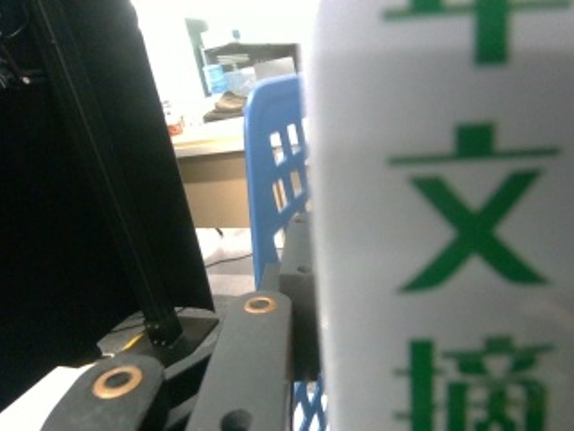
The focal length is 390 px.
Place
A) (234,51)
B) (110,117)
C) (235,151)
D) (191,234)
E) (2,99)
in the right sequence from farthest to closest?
(234,51) > (235,151) > (191,234) > (110,117) > (2,99)

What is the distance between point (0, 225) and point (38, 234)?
0.102 m

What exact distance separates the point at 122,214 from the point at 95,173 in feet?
0.501

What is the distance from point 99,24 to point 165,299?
3.027ft

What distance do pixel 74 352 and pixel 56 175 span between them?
57.6 centimetres

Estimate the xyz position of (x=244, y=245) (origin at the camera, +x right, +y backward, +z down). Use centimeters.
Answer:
(-24.9, -240.0, 18.0)

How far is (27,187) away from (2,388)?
563 mm

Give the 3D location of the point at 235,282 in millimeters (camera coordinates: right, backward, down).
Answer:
(-253, -2001, 340)

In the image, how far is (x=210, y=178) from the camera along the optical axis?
66.99 inches

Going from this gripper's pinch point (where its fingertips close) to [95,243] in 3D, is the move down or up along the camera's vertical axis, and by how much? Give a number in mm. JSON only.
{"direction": "down", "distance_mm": 89}

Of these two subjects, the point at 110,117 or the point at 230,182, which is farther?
the point at 230,182

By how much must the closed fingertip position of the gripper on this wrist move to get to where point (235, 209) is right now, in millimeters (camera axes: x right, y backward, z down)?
(-238, -1625, -34)

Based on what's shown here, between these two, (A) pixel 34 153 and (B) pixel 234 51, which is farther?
(B) pixel 234 51

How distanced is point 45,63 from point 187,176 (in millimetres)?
657

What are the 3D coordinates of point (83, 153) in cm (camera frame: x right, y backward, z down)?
(-63.5, -127.8, -19.4)

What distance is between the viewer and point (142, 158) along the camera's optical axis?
1.350 meters

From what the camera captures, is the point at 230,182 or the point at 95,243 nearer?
the point at 95,243

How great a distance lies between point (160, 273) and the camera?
4.854ft

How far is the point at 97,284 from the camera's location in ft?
4.579

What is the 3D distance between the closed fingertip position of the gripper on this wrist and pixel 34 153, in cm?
136.1

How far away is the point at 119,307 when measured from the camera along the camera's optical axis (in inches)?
58.16

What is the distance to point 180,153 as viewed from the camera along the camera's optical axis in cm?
166.5

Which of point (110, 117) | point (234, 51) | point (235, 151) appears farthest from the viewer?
point (234, 51)

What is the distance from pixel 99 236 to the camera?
140.2 cm

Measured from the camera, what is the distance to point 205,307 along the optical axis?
156.1 centimetres

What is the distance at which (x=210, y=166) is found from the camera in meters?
1.675
